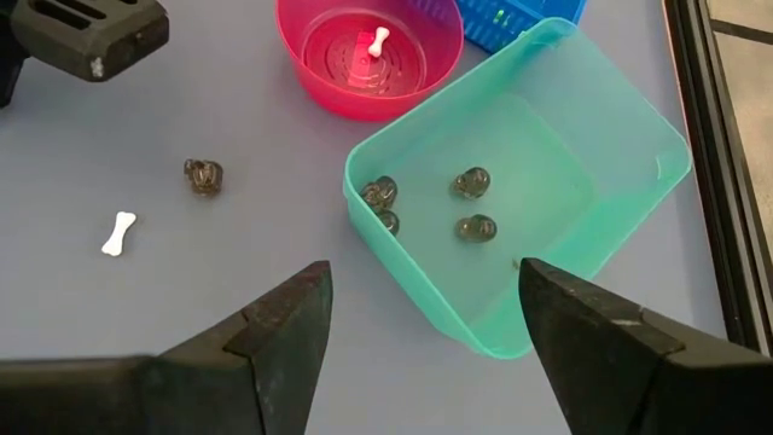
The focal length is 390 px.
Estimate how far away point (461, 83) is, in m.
0.220
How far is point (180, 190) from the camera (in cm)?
23.3
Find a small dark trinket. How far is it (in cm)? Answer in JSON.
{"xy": [202, 169], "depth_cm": 22.7}
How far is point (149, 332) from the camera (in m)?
0.208
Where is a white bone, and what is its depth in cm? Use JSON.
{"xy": [382, 32], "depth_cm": 28.3}
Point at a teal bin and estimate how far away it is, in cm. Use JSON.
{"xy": [544, 119], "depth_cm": 29.8}
